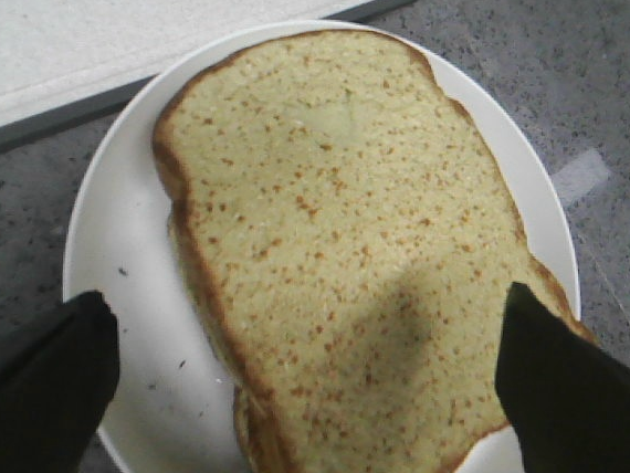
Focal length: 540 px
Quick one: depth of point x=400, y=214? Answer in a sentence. The depth of point x=400, y=214 is 16.6 cm.
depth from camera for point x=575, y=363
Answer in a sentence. Point x=575, y=363 appears at a camera distance of 8.1 cm.
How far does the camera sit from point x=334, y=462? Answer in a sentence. Point x=334, y=462 appears at a camera distance of 14.8 cm.
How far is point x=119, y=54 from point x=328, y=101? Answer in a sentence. From point x=119, y=54 to point x=328, y=101 it is 7.5 cm.
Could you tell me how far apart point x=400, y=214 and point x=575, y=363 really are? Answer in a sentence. The direct distance between point x=400, y=214 and point x=575, y=363 works out to 9.0 cm.
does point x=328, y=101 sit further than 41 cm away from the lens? No
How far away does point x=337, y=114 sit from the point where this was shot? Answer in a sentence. The camera's distance to point x=337, y=114 comes out to 16.6 cm.
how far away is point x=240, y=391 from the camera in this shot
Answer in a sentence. From the viewpoint of this photo, point x=240, y=391 is 16.1 cm away.
